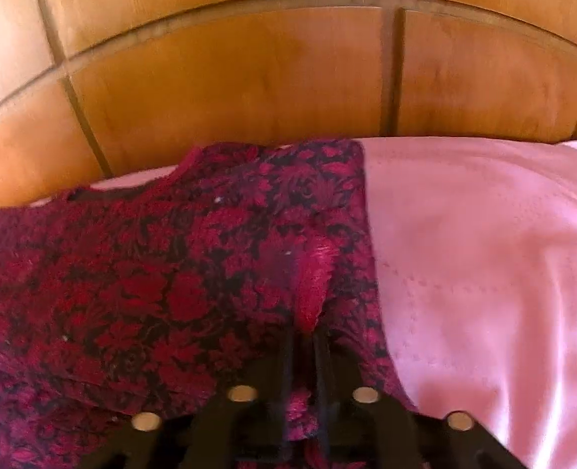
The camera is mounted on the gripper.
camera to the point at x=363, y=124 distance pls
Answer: roughly 36 cm
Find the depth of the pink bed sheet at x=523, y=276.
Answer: roughly 16 cm
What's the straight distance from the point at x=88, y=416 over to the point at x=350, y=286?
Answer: roughly 16 cm
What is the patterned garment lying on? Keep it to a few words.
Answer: A pink cloth
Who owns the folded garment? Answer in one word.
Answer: Unknown
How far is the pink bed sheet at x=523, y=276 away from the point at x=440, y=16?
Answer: roughly 29 cm
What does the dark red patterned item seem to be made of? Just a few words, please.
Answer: Floral-patterned fabric
